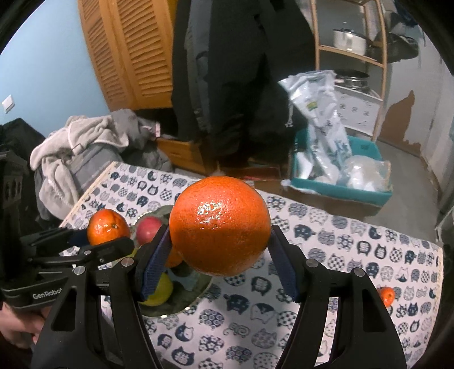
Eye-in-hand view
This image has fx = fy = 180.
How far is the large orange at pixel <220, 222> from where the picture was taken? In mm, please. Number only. 90
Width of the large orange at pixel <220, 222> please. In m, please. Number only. 0.061
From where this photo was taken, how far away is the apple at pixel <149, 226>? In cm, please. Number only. 32.7
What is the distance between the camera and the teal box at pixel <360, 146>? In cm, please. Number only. 50.9
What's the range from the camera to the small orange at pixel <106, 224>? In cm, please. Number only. 13.2
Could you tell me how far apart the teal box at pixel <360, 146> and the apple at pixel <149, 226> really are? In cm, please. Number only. 75.0
